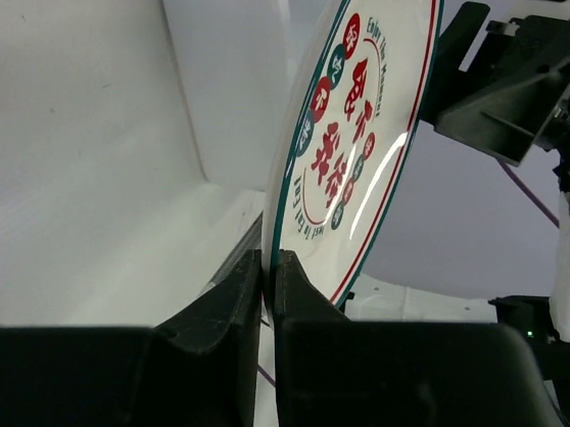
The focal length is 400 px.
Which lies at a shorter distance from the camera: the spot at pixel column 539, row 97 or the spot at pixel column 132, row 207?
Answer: spot at pixel column 539, row 97
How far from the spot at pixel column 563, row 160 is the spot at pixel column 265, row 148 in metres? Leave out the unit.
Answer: 0.284
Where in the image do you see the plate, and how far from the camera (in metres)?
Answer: column 364, row 117, 0.219 metres
